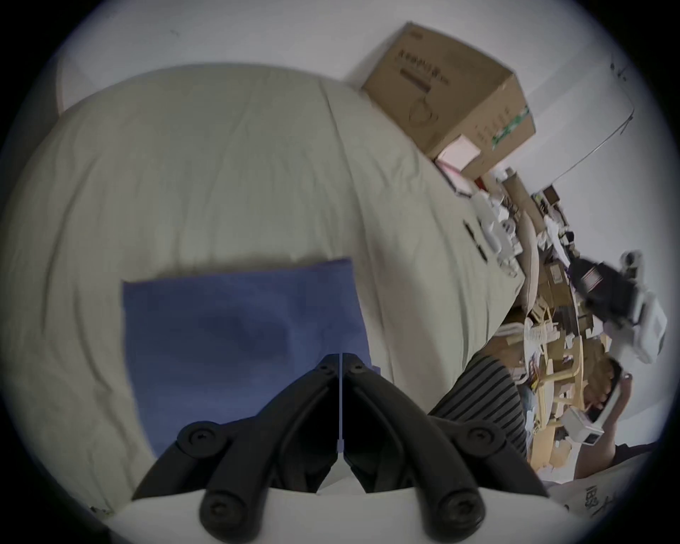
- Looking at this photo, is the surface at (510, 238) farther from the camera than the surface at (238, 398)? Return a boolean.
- True
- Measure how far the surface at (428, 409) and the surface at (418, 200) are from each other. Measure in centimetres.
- About 41.1 centimetres
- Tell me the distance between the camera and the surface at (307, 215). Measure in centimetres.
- About 26.0 centimetres
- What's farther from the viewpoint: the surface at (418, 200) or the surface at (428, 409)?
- The surface at (418, 200)
